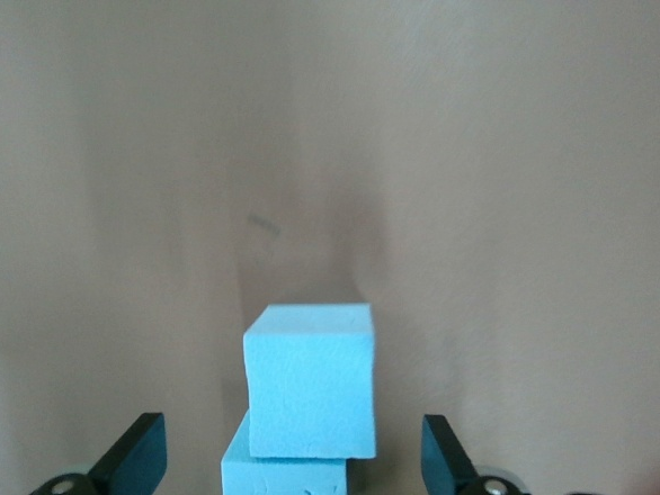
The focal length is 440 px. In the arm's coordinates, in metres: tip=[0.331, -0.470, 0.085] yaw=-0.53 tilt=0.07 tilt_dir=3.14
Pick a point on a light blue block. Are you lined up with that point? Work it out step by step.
Light blue block: pixel (309, 353)
Going straight down, the gripper lands at: (303, 402)
Offset right in the picture: about 0.003 m
Offset up in the picture: about 0.024 m
Picture right, in the arm's axes = (cos(yaw), sin(yaw)) = (cos(-0.53), sin(-0.53)) = (0.863, -0.506)
Picture up, in the arm's axes = (-sin(yaw), cos(yaw)) = (0.506, 0.863)
Move = offset right * picture right + offset up * picture up = 0.003 * (0.863, -0.506) + 0.024 * (0.506, 0.863) = (0.015, 0.019) m
New position = tip + move = (0.331, -0.470) + (0.015, 0.019) = (0.346, -0.451) m
Distance to move = sqrt(0.015^2 + 0.019^2) = 0.024 m
Lined up (within 0.02 m)? 0.024 >= 0.02, so no
